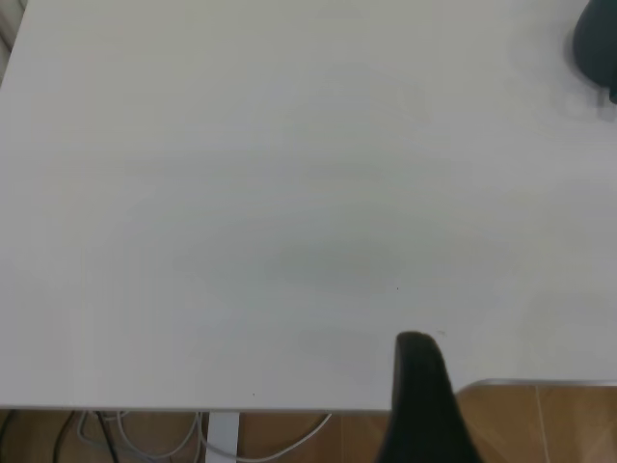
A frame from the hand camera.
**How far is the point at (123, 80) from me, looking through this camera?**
I'd say 58.4 centimetres.

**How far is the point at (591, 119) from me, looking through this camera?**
I'd say 55.1 centimetres.

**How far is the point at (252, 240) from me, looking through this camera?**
I'd say 50.7 centimetres.

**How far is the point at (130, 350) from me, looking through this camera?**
I'd say 46.9 centimetres.

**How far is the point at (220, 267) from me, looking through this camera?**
I'd say 49.7 centimetres.

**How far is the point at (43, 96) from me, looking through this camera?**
I'd say 57.8 centimetres.

